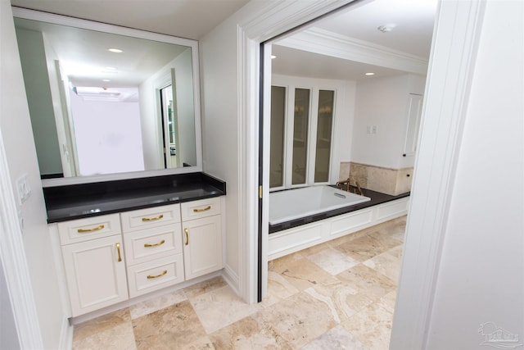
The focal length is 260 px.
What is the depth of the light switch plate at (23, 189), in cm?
119.5
